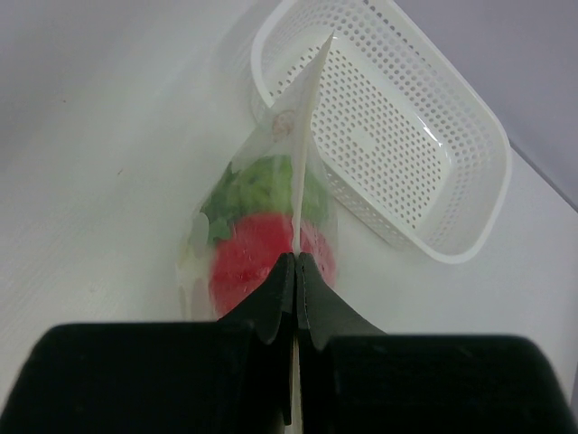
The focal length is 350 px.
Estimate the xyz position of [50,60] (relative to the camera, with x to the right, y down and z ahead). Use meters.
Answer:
(-0.242, -0.156, 0.346)

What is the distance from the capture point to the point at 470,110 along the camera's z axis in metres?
0.477

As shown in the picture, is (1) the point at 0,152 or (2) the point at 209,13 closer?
(1) the point at 0,152

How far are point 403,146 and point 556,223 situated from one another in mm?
364

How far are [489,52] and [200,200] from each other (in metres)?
0.472

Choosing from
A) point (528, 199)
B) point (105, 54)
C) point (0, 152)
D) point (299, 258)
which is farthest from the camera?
point (528, 199)

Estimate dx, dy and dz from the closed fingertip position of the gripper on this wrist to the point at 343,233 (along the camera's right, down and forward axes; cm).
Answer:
(6.3, 0.1, 30.0)

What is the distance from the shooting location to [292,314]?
0.089 meters

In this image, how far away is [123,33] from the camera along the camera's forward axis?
379 mm

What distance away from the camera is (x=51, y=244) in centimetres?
32.2

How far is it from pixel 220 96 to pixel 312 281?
1.163ft

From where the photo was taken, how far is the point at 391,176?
49.0cm

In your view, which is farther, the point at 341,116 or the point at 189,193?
the point at 341,116

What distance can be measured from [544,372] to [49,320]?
0.378m

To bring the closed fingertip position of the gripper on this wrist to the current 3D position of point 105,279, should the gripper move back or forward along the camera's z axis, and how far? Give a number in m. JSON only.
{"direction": "forward", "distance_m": 0.185}

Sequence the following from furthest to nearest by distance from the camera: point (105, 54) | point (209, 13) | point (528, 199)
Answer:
1. point (528, 199)
2. point (209, 13)
3. point (105, 54)

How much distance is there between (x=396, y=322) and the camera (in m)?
0.459

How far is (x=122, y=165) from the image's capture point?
357mm

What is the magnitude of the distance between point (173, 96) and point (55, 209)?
16.8 centimetres

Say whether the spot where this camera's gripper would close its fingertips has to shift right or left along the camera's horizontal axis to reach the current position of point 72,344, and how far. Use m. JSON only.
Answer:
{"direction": "left", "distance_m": 0.022}

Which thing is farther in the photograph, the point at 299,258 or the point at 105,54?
the point at 105,54

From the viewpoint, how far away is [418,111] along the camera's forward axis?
51.7 cm

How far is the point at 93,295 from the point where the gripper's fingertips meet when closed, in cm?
26.6

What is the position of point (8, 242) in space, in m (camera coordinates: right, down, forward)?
(-0.253, 0.022, 0.309)

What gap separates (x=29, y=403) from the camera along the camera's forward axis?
0.030 m

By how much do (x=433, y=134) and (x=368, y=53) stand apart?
0.154 m

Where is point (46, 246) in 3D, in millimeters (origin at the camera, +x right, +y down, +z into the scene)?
(-227, 26, 320)
